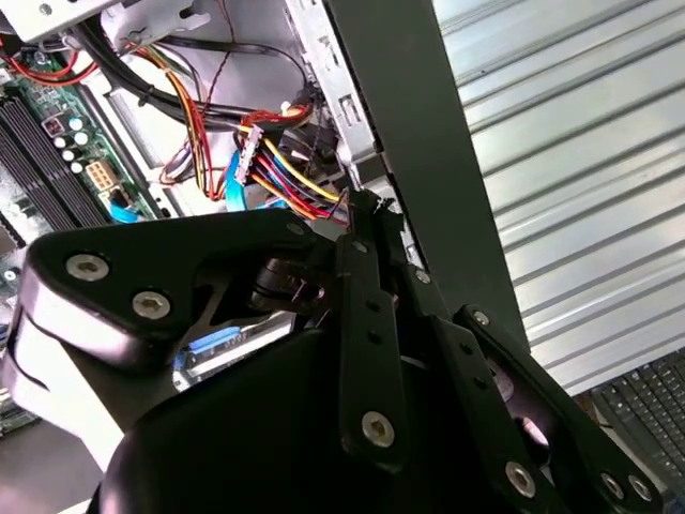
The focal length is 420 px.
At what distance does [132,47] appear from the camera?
0.798ft

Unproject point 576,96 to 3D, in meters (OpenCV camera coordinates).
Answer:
(0.198, -0.133, 0.352)

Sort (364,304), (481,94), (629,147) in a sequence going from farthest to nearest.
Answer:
(629,147), (481,94), (364,304)

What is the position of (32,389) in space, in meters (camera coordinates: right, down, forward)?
(-0.053, 0.023, 0.072)

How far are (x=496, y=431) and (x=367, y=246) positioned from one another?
0.062 metres

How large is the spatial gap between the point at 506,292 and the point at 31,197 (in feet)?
1.060

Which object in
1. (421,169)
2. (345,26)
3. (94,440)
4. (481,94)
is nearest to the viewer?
(94,440)

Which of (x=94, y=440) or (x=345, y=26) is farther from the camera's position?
(x=345, y=26)

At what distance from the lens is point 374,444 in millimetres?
61

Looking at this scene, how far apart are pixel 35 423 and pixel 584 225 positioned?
0.538 metres

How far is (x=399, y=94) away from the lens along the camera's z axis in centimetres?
16.4

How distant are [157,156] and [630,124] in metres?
0.399

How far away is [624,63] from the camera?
1.140 ft

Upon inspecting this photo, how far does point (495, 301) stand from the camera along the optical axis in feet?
0.681

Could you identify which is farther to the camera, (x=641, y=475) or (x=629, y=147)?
(x=629, y=147)

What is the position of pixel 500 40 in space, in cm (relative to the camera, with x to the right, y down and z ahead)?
(12.4, -16.7, 32.7)

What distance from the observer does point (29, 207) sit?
1.011 ft

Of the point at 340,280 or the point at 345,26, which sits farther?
the point at 345,26

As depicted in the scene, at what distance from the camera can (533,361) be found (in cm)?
11.2

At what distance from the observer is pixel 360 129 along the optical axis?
17.2 cm

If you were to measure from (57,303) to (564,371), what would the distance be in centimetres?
51.3

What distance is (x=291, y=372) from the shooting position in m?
0.076

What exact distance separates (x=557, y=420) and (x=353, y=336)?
53 millimetres
